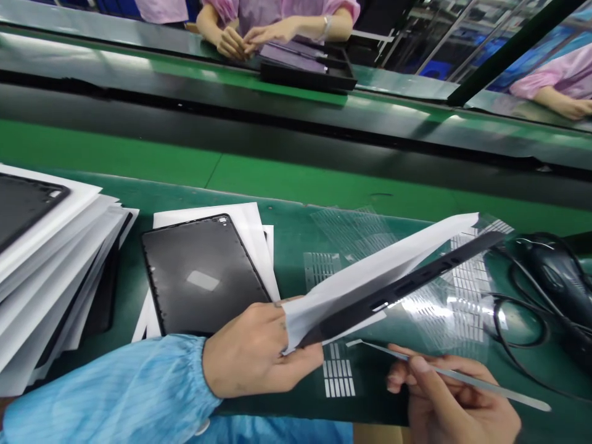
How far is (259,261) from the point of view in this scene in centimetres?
25.6

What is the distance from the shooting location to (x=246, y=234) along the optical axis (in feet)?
0.883

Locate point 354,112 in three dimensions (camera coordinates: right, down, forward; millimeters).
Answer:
(186, -476, 673)

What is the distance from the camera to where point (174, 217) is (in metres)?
0.254

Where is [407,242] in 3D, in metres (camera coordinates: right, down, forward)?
(0.066, 0.017, 0.124)

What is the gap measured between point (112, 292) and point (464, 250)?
326 millimetres

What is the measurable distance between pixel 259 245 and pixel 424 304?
0.258m

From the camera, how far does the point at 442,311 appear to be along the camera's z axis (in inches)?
11.50

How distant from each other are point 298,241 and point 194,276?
16.1 cm

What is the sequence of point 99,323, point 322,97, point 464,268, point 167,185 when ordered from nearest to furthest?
1. point 99,323
2. point 167,185
3. point 464,268
4. point 322,97

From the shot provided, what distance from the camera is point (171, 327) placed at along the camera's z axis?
19.2 centimetres

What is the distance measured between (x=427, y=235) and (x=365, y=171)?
1.382 ft

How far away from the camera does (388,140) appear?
518mm

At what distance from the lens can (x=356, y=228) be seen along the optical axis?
0.340 metres

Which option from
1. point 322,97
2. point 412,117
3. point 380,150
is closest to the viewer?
point 380,150

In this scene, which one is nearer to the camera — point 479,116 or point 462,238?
point 462,238

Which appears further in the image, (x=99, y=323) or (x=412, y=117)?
(x=412, y=117)

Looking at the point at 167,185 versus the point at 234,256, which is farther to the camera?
the point at 167,185

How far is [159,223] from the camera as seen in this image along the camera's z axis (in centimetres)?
24.7

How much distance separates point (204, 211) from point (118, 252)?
0.133 metres

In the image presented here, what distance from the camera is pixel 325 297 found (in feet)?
0.273

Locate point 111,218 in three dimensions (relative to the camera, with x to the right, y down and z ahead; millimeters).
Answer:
(-206, -6, 188)

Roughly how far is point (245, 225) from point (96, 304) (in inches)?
8.29
